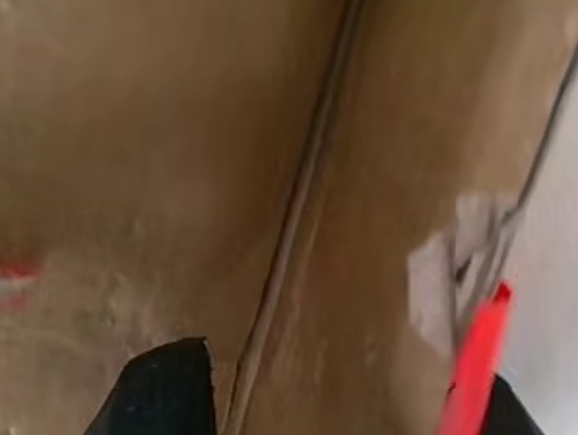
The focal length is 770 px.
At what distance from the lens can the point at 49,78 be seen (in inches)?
2.87

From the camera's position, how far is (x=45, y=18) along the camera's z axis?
0.070 meters

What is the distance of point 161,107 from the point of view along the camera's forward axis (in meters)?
0.084

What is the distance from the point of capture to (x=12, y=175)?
2.97 inches

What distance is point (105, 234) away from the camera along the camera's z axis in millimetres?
88

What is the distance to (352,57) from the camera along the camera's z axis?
9.3 centimetres

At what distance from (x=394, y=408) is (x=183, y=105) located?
4.1 centimetres

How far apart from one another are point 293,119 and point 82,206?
0.029 m

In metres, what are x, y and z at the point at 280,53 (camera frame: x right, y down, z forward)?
(-0.001, -0.019, 0.092)

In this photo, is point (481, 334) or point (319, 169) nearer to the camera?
point (481, 334)

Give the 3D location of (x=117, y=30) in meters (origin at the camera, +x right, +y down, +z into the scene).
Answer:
(-0.017, -0.018, 0.076)

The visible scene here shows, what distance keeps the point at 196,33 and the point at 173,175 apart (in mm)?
16

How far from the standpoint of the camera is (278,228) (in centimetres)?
10.1

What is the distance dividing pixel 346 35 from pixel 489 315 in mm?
46

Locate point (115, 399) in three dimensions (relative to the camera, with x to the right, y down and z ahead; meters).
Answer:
(-0.017, 0.017, 0.070)

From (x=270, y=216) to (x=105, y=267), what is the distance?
0.023 metres

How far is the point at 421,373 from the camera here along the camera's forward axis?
6.4 cm

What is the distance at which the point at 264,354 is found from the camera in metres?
0.099
